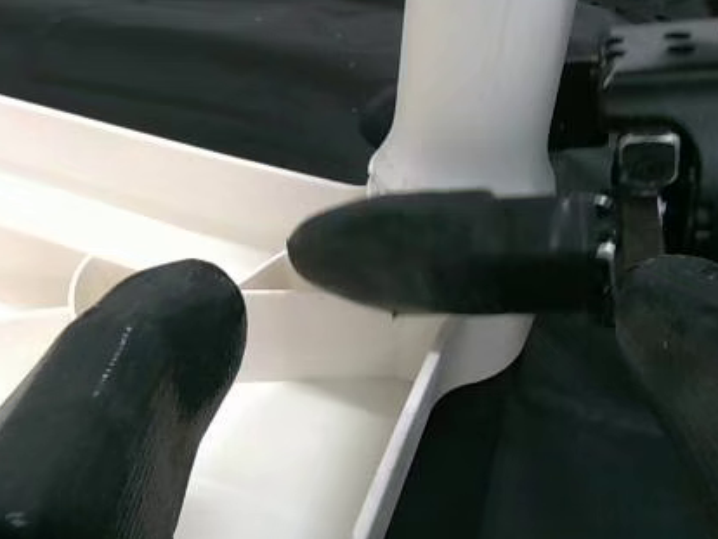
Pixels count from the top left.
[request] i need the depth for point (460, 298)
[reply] Around 5.9 inches.
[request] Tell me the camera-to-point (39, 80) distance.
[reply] Around 13.0 inches.
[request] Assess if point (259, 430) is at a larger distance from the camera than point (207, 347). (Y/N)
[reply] Y.
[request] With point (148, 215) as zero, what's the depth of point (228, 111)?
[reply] Around 3.9 inches.
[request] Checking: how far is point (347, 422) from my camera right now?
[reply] Around 7.3 inches.
